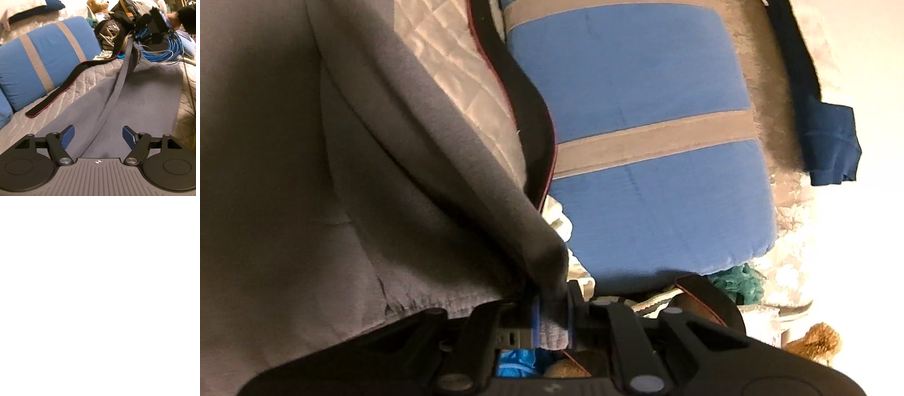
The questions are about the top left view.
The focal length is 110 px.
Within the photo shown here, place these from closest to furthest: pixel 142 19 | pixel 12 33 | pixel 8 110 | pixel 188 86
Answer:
pixel 188 86
pixel 142 19
pixel 8 110
pixel 12 33

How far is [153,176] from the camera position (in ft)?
0.136

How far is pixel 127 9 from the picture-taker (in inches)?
33.13

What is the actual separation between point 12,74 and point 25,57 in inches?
3.61

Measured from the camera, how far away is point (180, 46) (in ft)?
1.372

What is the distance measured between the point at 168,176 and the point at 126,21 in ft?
2.479

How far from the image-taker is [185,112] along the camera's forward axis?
0.196 meters

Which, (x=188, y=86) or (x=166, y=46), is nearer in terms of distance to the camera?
(x=188, y=86)

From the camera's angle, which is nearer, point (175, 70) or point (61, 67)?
point (175, 70)

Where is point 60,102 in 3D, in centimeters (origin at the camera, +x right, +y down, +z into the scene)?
(-13.6, 1.5, 38.9)

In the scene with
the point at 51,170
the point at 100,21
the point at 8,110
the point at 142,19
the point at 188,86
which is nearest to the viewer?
the point at 51,170

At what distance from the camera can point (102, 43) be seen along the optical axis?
0.641m

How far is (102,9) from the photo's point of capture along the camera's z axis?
786mm

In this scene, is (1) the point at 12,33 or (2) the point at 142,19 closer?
(2) the point at 142,19

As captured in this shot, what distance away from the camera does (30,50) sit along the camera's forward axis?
39.7 centimetres

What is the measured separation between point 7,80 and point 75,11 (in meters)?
0.647

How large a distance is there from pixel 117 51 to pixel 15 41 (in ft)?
1.787

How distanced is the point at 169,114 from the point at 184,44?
19.98 inches

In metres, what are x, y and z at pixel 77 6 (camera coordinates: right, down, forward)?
(-0.154, -0.683, 0.623)

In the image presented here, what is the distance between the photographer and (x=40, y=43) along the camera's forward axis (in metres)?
0.423

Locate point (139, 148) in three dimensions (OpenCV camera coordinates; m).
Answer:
(0.030, 0.036, 0.072)

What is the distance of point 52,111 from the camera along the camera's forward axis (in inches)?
13.89

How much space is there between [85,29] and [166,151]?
678 mm
